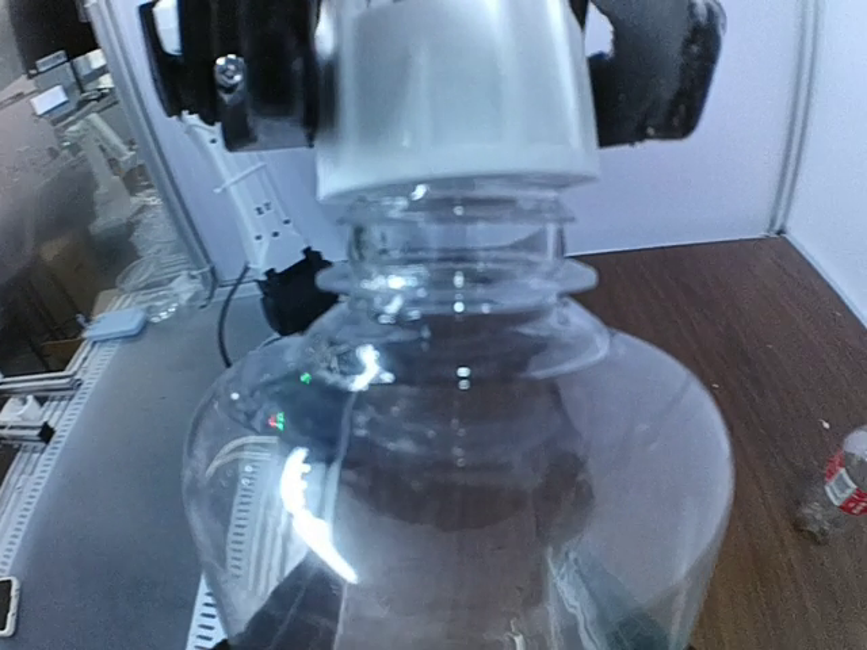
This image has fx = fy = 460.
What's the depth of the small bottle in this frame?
approx. 11.9 inches

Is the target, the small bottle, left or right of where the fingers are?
right

